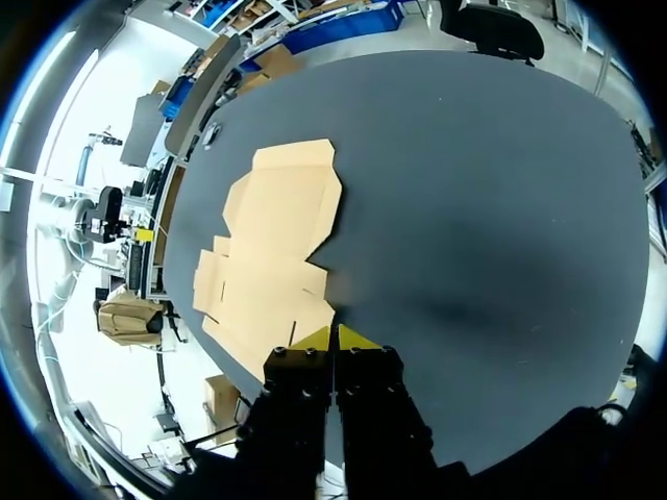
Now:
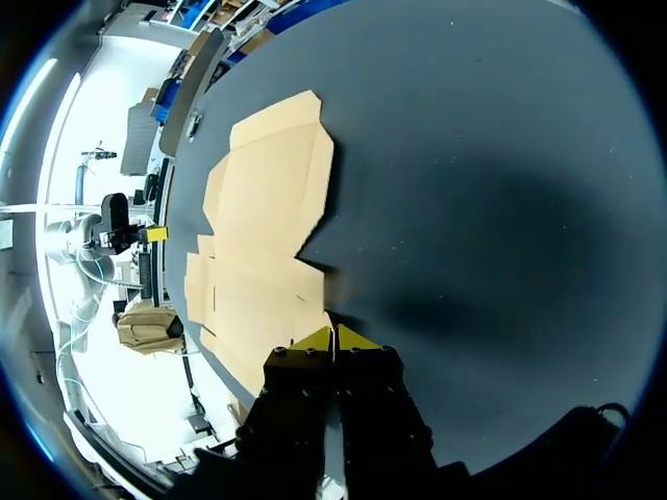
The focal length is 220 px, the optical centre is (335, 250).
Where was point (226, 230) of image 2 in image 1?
[242, 235]
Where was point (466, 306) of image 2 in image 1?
[417, 299]
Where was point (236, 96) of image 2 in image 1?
[258, 120]
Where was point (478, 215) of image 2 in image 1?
[428, 244]
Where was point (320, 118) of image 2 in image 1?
[333, 163]
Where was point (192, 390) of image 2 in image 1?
[163, 388]
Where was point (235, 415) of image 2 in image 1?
[209, 413]
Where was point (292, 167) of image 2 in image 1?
[308, 196]
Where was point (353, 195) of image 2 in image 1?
[351, 224]
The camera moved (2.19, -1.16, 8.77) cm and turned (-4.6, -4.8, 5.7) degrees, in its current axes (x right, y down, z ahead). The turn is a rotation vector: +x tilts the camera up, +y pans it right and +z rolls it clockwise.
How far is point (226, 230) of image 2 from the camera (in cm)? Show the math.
Same point in image 1: (242, 235)
Lens distortion: too large to triangulate
Depth ≈ 29.1 cm
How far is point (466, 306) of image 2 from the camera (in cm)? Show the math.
Same point in image 1: (417, 299)
Lens distortion: too large to triangulate
Depth ≈ 11.9 cm
